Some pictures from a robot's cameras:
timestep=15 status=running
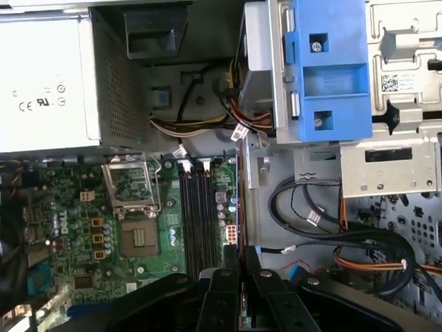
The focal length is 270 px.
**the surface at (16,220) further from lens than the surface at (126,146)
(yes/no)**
yes

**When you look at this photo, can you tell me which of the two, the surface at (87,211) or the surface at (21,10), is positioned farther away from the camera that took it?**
the surface at (87,211)

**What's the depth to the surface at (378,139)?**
around 6.4 inches

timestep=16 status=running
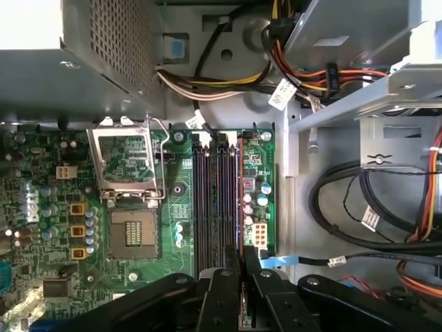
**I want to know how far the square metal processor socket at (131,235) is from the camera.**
around 8.9 inches

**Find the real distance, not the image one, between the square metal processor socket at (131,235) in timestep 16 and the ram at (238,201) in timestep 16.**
around 3.7 inches

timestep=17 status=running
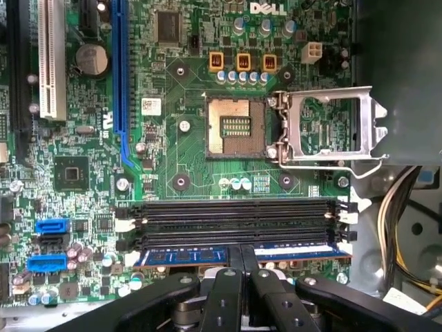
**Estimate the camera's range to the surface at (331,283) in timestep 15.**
around 4.1 inches

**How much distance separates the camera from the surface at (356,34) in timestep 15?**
around 6.0 inches

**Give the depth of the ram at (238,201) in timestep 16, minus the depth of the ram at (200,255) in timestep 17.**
1.7 inches

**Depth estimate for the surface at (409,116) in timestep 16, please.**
around 7.2 inches

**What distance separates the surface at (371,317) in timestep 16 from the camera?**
around 3.3 inches

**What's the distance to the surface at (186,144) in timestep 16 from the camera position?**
around 8.9 inches

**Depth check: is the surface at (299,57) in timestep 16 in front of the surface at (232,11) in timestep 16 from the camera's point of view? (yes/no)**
yes

